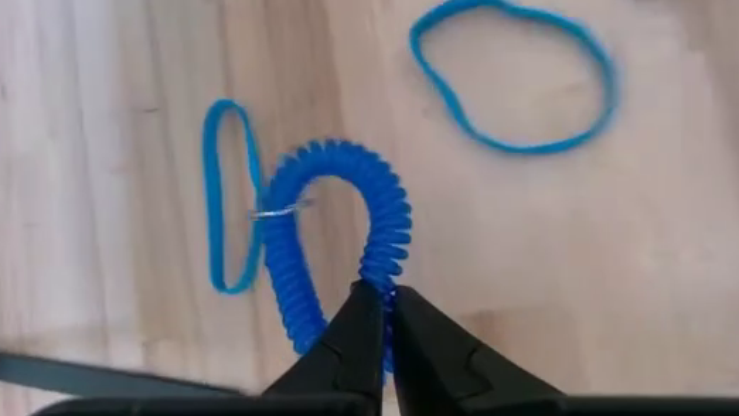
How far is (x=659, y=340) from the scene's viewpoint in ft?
0.436

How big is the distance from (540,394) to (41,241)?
0.889 ft

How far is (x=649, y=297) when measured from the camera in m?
0.135

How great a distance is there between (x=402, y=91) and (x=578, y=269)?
0.276 feet

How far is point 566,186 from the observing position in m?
0.146

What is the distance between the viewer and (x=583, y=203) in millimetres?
143

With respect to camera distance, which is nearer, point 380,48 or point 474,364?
point 474,364

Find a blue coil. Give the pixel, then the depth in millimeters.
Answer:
(340, 214), 174 millimeters

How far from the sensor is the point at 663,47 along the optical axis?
14.0 cm

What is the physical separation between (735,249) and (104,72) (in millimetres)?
270

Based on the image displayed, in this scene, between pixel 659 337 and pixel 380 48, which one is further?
pixel 380 48

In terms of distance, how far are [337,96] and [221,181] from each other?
63mm

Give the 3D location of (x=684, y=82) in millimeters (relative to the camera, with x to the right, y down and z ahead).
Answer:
(90, -36, 137)

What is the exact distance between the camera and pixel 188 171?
0.203 m

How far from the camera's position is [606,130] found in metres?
0.143

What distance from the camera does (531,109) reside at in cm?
15.2

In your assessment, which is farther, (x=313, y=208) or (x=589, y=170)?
(x=313, y=208)

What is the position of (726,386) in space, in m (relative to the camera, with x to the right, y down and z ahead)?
(0.097, 0.049, 0.126)
